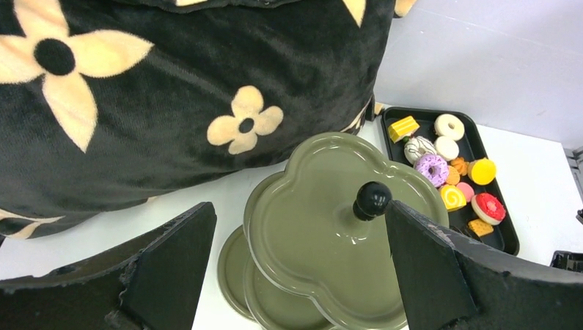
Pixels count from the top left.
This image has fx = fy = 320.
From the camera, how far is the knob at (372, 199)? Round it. about 0.25 m
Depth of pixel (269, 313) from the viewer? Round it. about 0.37 m
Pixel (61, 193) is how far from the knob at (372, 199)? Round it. about 0.35 m
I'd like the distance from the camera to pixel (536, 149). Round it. about 0.76 m
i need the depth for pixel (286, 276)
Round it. about 0.28 m
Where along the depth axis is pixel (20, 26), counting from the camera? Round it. about 0.29 m
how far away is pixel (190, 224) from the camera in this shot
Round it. about 0.12 m
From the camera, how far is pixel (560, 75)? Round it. about 0.61 m
